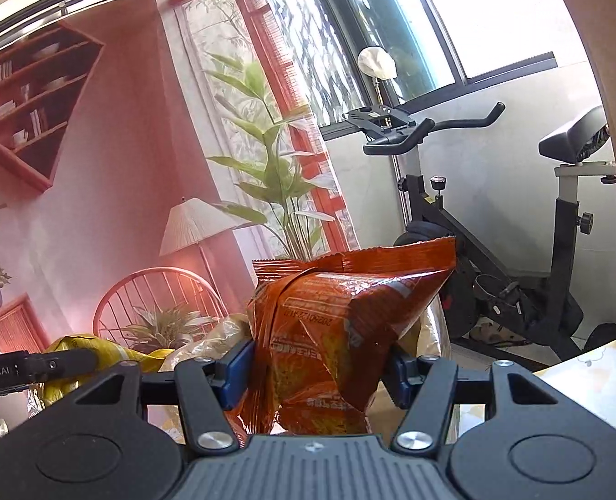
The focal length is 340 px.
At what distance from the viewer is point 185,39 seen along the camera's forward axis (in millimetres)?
859

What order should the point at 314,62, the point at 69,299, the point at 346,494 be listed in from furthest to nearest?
the point at 314,62, the point at 69,299, the point at 346,494

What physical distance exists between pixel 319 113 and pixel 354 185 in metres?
0.412

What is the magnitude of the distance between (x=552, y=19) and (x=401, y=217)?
1.144 m

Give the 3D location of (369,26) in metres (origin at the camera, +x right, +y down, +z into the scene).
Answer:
(0.319, -1.185, 1.498)

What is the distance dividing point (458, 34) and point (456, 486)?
152.8 cm

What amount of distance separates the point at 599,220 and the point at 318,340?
1139 millimetres

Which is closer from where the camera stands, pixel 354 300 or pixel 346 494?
pixel 346 494

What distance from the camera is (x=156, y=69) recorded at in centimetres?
83.1

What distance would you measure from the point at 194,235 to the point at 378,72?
113.7 centimetres

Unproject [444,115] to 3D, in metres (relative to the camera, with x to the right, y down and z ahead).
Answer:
(0.538, -0.539, 1.205)

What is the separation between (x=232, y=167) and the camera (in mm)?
954

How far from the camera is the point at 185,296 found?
35.97 inches

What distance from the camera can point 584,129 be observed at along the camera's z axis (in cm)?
48.1

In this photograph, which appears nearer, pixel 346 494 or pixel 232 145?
pixel 346 494

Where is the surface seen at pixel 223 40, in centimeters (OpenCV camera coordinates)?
(-27.2, -66.8, 91.3)

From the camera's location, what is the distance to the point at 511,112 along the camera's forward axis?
0.932 m

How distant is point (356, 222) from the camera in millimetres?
1494

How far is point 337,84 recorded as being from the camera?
1.615m

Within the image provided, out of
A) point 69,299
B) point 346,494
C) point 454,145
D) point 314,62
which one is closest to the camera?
point 346,494

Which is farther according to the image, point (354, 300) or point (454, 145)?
point (454, 145)

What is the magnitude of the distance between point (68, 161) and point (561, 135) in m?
1.229

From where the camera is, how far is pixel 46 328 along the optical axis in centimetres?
73.6
